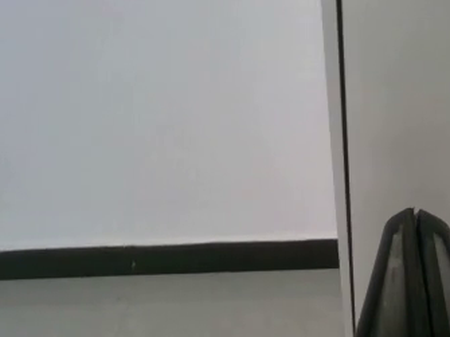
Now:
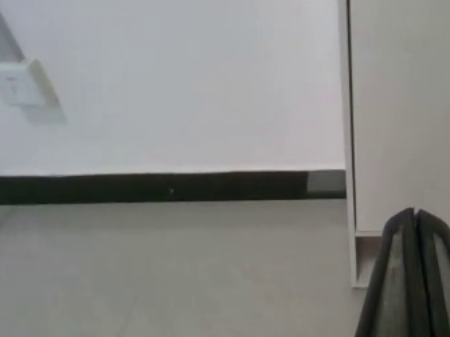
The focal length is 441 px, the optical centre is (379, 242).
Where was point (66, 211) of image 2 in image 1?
[6, 290]
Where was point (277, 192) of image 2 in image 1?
[259, 265]
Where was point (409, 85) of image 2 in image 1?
[425, 197]
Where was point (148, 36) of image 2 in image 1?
[86, 96]
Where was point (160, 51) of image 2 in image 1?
[103, 113]
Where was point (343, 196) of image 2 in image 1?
[338, 268]
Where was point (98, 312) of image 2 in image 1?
out of view
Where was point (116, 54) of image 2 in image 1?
[47, 117]
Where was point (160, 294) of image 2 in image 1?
out of view
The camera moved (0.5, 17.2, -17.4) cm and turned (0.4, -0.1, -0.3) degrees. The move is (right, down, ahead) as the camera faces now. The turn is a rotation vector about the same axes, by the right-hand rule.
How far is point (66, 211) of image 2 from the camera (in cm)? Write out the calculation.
Match in image 1: (6, 290)
Lens distortion: too large to triangulate
Depth ≈ 104.0 cm
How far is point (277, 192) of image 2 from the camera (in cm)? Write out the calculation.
Match in image 1: (259, 265)
Lens distortion: small
With the camera's turn undone = (259, 265) rotated by (-0.4, 0.1, 0.3) degrees = (260, 267)
Shift in y = 267 − 192 = 75 px
Pixels from centre = 267 − 242 = 25 px
Depth = (focal length × move down − pixels from centre × move ahead) / shift = (441 × 17.2 − 25 × (-17.4)) / 75 = (7585.2 − (-435)) / 75 = 8020.2 / 75 = 106.9 cm
